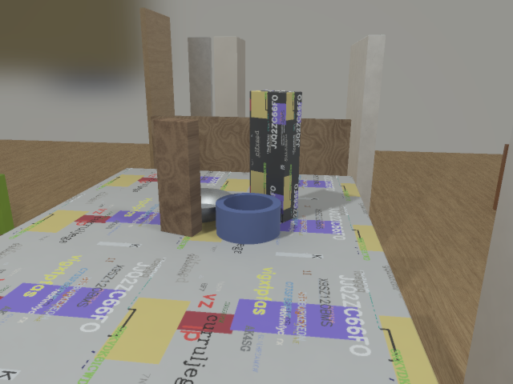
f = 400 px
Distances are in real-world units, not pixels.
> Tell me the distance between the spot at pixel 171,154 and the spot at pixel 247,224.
14.9 centimeters
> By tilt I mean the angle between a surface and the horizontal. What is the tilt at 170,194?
90 degrees
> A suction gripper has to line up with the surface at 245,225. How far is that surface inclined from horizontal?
90 degrees
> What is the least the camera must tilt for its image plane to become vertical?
17 degrees
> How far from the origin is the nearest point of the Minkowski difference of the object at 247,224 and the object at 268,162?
1.3 centimeters
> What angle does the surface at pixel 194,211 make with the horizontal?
90 degrees
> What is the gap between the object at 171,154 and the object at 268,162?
10.9 centimeters
